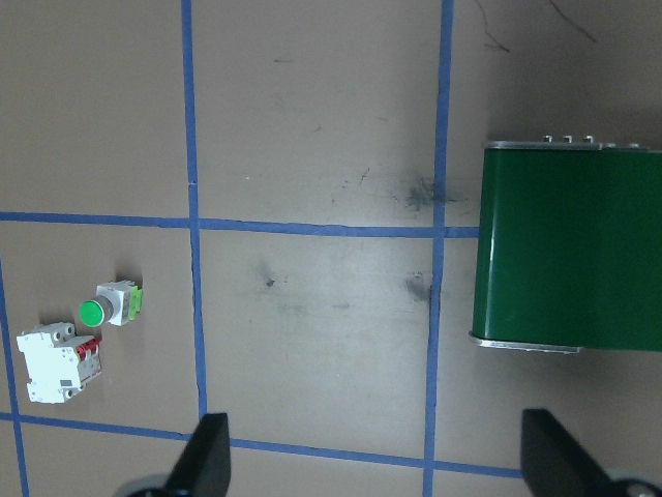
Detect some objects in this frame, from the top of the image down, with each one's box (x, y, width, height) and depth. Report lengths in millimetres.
1. green push button: [80, 300, 24, 27], 452 mm
2. white circuit breaker: [17, 322, 84, 82], 497 mm

